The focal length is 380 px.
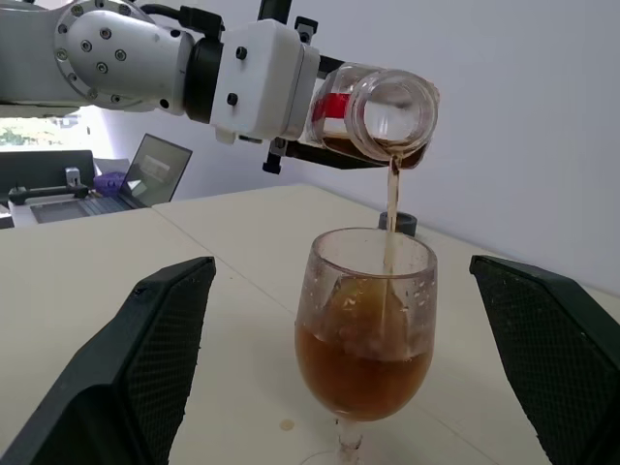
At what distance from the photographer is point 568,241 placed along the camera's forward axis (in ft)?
1.73

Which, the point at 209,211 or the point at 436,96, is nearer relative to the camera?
the point at 436,96

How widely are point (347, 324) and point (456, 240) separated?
0.53 metres

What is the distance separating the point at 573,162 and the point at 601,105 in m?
0.07

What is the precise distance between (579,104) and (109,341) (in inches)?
23.92

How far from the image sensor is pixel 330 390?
6.74 inches

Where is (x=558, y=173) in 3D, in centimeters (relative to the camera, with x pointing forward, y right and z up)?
(52.3, 34.9, 8.2)

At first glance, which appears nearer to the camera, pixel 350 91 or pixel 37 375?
pixel 350 91

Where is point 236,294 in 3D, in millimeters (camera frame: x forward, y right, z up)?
(441, -81, -71)

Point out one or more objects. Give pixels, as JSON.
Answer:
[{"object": "bottle", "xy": [380, 119]}]

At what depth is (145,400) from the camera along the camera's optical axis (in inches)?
2.51

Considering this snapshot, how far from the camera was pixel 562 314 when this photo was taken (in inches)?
2.73

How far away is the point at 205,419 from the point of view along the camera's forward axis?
274 mm

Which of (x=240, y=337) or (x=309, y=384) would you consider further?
(x=240, y=337)

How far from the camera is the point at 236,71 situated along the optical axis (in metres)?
0.17

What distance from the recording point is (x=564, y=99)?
501mm

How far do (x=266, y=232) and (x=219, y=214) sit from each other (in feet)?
0.40

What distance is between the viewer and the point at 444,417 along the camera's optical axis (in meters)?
0.29
